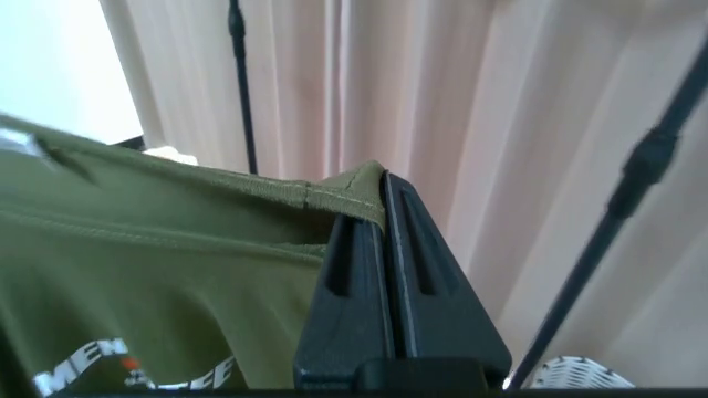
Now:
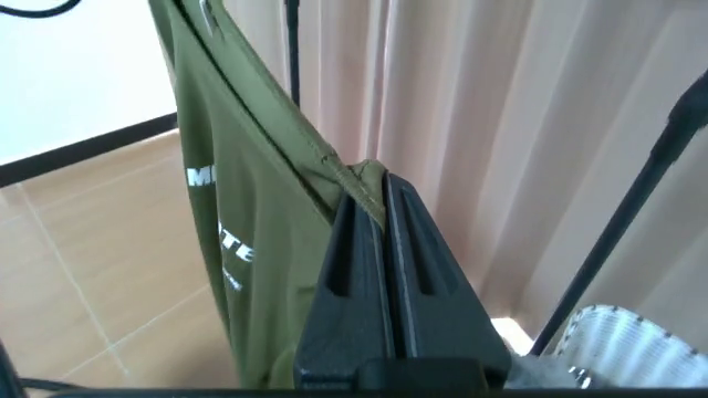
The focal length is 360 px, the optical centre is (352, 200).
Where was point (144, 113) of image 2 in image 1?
[107, 137]
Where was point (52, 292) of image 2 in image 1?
out of view
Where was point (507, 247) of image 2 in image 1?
[476, 281]
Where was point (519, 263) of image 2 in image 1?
[489, 298]
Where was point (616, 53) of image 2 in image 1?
[573, 87]
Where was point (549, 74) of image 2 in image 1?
[507, 107]
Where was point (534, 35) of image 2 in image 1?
[490, 67]
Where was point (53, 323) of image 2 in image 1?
out of view
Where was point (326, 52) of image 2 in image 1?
[282, 80]
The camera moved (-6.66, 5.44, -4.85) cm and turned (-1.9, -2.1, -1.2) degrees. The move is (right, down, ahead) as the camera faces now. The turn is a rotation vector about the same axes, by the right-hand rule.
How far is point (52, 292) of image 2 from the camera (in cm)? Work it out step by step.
Match in image 1: out of view, so can't triangulate
Estimated depth ≈ 108.5 cm
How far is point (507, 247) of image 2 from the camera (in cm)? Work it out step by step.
Match in image 1: (476, 281)
Lens distortion: small
Corrected for the turn = (476, 281) rotated by (1.9, 2.1, 1.2) degrees = (488, 272)
Parallax in y = 272 - 247 = 25 px
Pixels from centre = 272 - 200 = 72 px
Depth = (focal length * move down - pixels from centre * move ahead) / parallax = (360 * 5.44 - 72 * (-4.85)) / 25 = (1958.4 - (-349.2)) / 25 = 2307.6 / 25 = 92.3 cm
